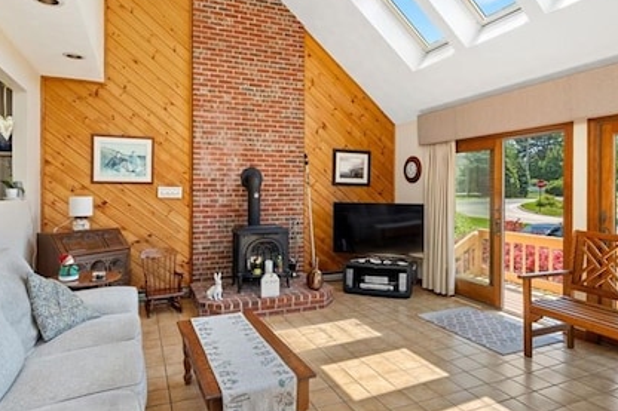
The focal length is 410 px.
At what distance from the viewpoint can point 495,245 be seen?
14.9ft

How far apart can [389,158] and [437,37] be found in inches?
77.2

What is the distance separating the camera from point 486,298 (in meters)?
4.68

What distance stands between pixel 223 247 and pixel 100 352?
2.88 meters

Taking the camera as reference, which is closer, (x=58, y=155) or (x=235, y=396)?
(x=235, y=396)

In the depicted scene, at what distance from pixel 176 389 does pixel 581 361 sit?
3021mm

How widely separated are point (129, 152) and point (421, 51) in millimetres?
3532

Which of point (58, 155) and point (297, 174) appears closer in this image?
point (58, 155)

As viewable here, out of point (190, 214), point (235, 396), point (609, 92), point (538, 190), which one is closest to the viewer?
point (235, 396)

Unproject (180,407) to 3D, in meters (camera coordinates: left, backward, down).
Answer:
(0.78, -2.52, 1.23)

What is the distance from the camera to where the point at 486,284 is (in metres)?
4.72

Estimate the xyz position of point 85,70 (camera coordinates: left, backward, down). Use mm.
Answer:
(2223, -4077, -1348)

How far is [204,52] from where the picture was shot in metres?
4.94

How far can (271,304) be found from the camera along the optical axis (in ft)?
14.4

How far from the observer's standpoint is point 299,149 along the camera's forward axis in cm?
543

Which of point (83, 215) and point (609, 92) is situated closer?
point (609, 92)

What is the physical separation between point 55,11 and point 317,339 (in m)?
3.19

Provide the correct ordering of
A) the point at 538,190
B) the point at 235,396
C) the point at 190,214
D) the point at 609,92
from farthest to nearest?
the point at 190,214 > the point at 538,190 > the point at 609,92 > the point at 235,396

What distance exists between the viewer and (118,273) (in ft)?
12.1

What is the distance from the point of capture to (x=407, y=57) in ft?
15.4

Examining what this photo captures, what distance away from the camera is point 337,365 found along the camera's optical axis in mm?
3109

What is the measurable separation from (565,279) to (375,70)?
3188 mm

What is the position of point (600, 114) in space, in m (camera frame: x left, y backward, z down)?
(-2.40, -3.34, -0.75)
